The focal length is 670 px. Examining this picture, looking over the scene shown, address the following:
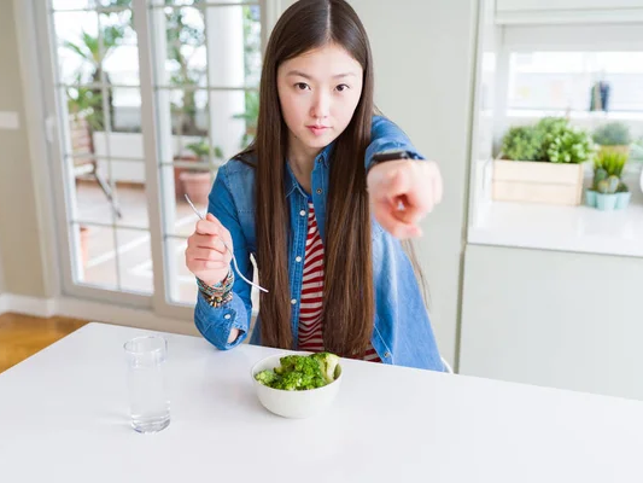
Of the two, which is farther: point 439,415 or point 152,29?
point 152,29

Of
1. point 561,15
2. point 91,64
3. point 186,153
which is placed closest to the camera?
point 561,15

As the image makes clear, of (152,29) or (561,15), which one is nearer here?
(561,15)

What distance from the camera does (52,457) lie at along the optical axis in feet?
3.18

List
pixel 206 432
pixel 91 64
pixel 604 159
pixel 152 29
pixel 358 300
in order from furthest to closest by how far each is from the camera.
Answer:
pixel 91 64
pixel 152 29
pixel 604 159
pixel 358 300
pixel 206 432

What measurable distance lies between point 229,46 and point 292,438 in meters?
4.45

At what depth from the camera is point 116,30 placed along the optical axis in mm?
3344

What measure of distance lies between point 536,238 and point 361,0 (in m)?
1.00

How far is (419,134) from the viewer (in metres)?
2.37

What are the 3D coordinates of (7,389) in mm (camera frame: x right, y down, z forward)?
(-551, 259, 1169)

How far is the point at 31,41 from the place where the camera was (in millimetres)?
3310

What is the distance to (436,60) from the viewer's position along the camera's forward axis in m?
2.28

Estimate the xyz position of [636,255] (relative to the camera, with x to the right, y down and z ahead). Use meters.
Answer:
(0.99, 0.04, 2.12)

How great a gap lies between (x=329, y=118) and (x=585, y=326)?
56.7 inches

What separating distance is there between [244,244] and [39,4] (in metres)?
2.49

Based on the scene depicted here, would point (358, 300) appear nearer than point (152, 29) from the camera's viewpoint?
Yes

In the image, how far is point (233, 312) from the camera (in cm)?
129

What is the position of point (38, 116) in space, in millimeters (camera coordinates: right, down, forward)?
(-1434, -632, 3372)

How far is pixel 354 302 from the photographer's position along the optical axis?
1.37m

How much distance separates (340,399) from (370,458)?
178 mm

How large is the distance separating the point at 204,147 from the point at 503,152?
4.36 metres

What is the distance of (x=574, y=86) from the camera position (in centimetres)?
266

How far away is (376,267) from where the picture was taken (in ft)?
4.70
